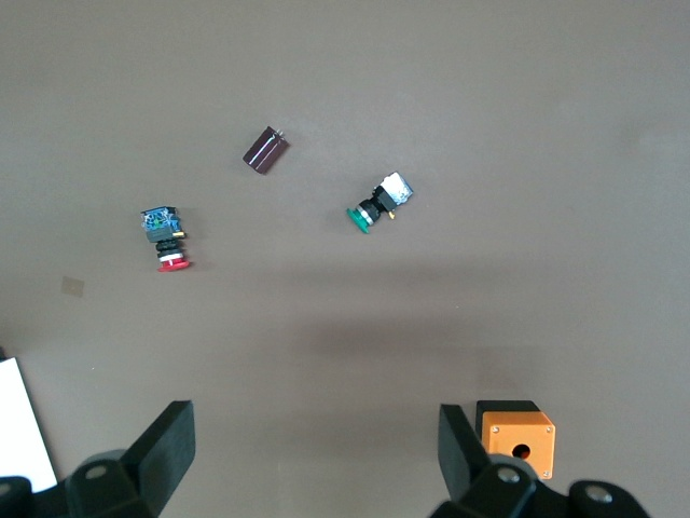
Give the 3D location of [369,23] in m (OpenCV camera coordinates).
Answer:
(0.026, -0.284, 0.495)

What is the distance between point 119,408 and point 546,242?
2.025 feet

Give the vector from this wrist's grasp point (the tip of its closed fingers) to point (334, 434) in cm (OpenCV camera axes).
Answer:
(-0.7, 17.9, 40.8)

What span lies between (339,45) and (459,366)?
17.00 inches

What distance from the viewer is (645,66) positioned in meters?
0.490

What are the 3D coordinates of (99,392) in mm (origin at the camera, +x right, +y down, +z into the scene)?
(-346, 184, 577)

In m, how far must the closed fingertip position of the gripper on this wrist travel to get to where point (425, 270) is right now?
0.389

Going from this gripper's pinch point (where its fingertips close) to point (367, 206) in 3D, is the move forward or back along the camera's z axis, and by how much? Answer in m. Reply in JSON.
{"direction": "forward", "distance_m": 0.340}

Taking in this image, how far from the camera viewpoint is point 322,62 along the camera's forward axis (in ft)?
1.651

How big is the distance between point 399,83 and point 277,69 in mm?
149

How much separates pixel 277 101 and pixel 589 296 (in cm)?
46.4

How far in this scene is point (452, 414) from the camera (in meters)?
0.137

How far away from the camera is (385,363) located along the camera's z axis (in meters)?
0.554

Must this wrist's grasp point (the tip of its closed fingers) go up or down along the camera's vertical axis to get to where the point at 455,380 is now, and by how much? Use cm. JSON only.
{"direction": "down", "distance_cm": 9.9}

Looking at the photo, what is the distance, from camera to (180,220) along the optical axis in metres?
0.538

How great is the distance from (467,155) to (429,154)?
0.046 metres

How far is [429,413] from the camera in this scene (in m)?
0.562

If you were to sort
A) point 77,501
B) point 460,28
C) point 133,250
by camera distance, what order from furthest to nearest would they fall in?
point 133,250, point 460,28, point 77,501

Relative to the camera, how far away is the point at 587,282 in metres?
0.529

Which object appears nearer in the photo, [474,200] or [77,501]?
[77,501]

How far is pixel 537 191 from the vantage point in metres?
0.515

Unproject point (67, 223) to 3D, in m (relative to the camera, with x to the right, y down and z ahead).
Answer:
(-0.370, -0.048, 0.545)

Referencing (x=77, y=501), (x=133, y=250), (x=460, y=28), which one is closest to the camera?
(x=77, y=501)

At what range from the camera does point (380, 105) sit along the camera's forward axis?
508 mm

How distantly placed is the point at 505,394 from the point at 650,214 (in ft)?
0.958

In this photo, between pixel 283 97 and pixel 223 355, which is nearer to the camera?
pixel 283 97
